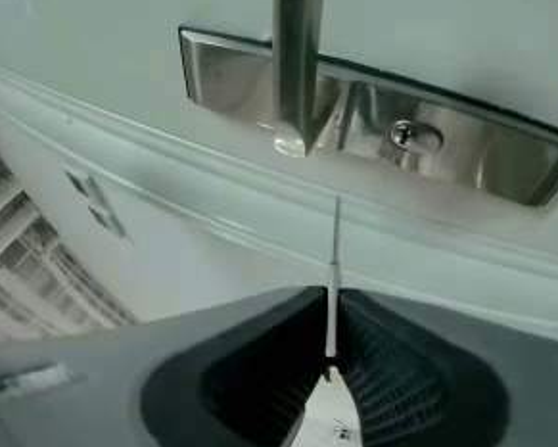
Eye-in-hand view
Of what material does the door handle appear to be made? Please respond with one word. Metal
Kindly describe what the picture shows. A gripper with dark, ridged fingers holds a slender, pale object in front of a light-coloured door fitted with a shiny handle and lock.
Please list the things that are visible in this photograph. A door, a handle, a backing plate, a keyhole, a gripper and a thin key-like object are visible.
Depth to the plate seen at (486,152), please. (in inches) Digits only. 6.3
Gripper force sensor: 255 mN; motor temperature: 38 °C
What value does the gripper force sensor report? The gripper force sensor reports 255 mN.
